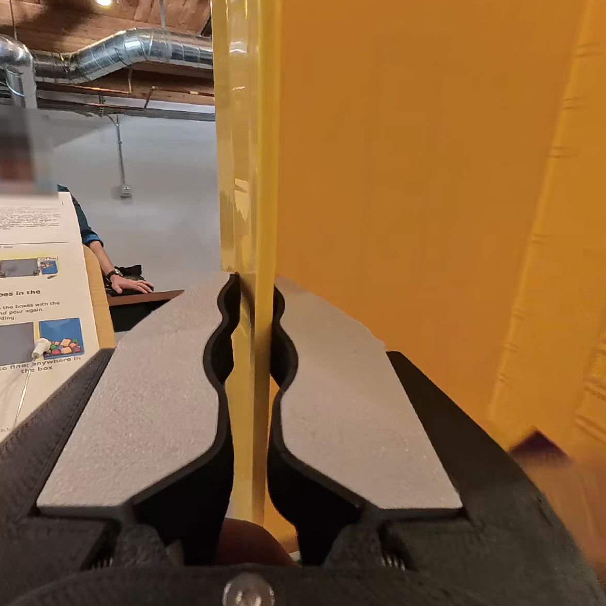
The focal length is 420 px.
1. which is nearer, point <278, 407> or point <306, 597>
point <306, 597>
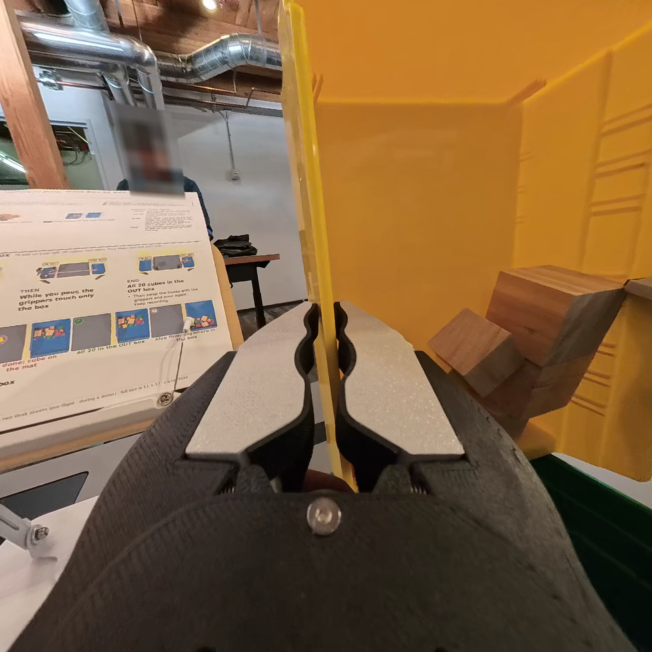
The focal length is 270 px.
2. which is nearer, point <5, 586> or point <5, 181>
point <5, 586>
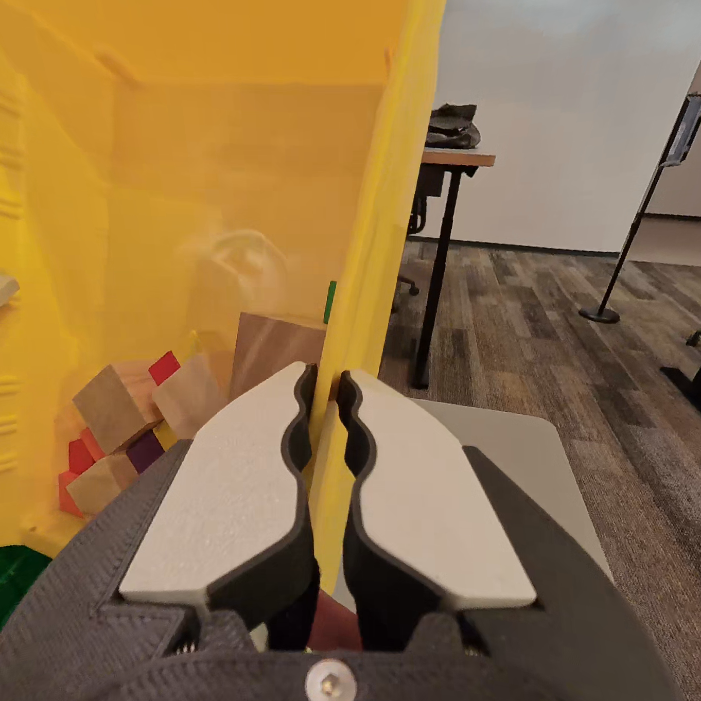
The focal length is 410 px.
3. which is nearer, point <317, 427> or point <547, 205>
point <317, 427>
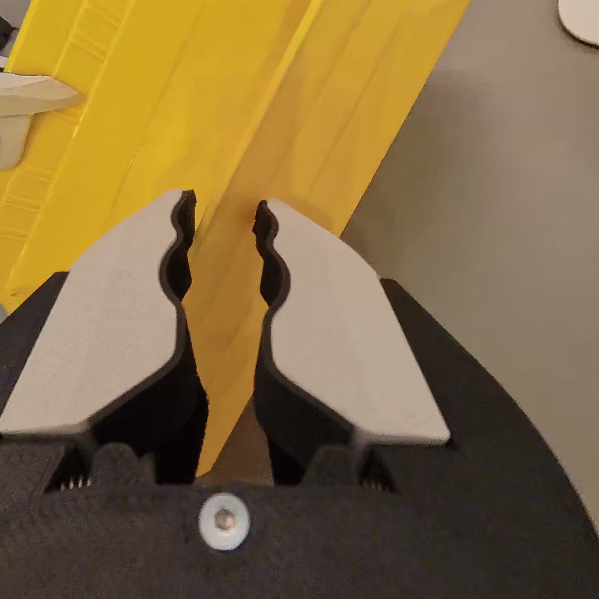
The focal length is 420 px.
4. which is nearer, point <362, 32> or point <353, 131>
point <362, 32>
